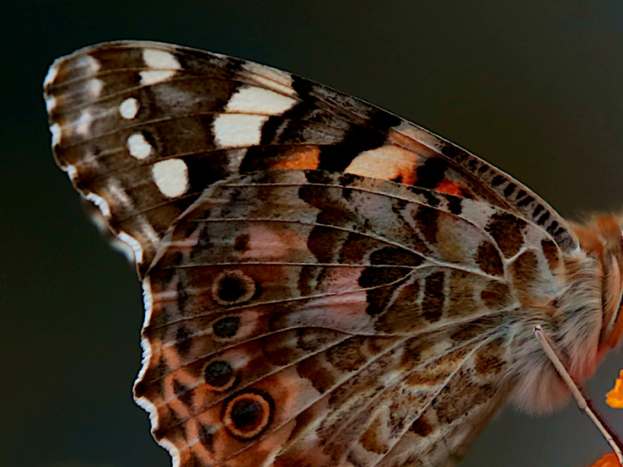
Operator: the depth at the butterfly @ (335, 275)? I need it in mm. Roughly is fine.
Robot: 98
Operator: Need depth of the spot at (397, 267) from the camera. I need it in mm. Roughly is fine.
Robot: 98
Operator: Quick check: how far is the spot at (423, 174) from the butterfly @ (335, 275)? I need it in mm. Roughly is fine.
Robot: 7
